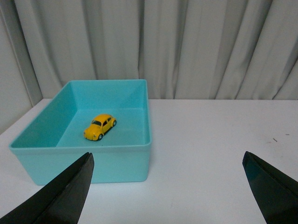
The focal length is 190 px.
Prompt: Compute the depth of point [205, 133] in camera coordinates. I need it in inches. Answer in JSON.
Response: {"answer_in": 21.5}

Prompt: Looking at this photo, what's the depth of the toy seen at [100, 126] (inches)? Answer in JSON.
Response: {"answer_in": 18.7}

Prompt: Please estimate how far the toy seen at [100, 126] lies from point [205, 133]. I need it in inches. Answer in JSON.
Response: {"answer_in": 11.7}

